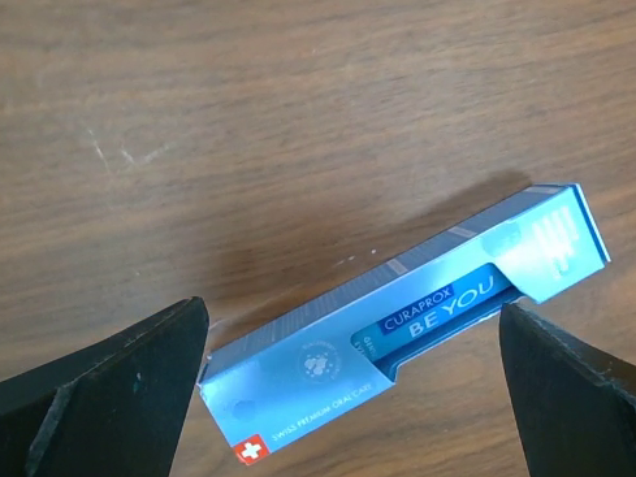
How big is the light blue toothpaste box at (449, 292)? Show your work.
Physical size: about 16.0 cm
Edges: (213, 418), (591, 217)
Apparent size = sqrt((591 - 213)^2 + (418 - 217)^2) = 428 px
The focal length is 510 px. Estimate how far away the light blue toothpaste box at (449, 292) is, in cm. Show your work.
Depth = focal length * physical size / apparent size = 510 * 16.0 / 428 = 19.1 cm
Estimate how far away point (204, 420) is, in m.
0.213
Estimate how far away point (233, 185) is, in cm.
20.4
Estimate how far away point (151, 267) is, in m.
0.202
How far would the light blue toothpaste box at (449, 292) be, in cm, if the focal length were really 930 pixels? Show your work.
Depth = focal length * physical size / apparent size = 930 * 16.0 / 428 = 34.8 cm
